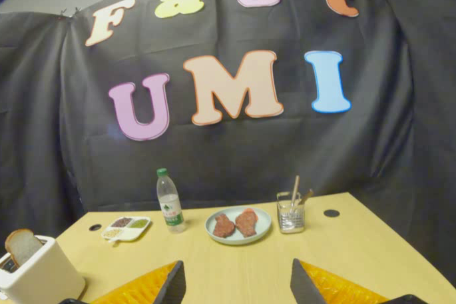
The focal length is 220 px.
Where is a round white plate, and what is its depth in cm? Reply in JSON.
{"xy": [237, 239], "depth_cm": 60.4}
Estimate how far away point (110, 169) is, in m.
0.942
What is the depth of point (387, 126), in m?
0.815
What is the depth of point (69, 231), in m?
0.680
